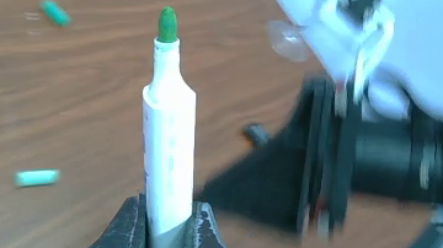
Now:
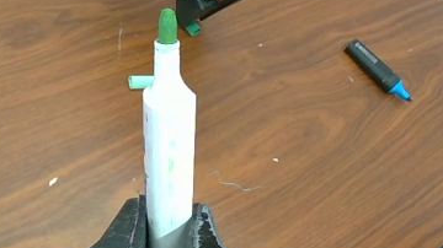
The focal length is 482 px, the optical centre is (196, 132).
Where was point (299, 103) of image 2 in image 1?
hidden
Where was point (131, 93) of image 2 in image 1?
[19, 191]
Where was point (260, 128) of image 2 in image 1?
hidden
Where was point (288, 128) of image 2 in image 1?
hidden
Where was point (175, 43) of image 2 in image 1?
moved
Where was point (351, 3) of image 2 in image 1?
[249, 83]
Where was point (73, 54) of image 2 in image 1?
out of view
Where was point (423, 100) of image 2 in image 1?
hidden
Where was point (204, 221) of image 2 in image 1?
on the gripper
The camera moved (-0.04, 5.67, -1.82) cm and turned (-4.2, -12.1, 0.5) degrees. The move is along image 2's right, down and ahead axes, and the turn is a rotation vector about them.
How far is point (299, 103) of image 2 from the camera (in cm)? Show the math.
Match in image 1: hidden, so can't triangulate
Depth by eye ≈ 51.9 cm
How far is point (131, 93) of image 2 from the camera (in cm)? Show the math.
Match in image 1: (19, 191)
Lens distortion: small
Corrected for the turn = (19, 191) rotated by (4.2, 12.1, -0.5) degrees = (129, 154)
Shift in y = 154 - 93 = 61 px
Pixels from centre = 154 - 132 = 22 px
Depth = (focal length × move down - pixels from centre × move ahead) / shift = (482 × 5.67 - 22 × (-1.82)) / 61 = (2732.94 - (-40.04)) / 61 = 2772.98 / 61 = 45.5 cm
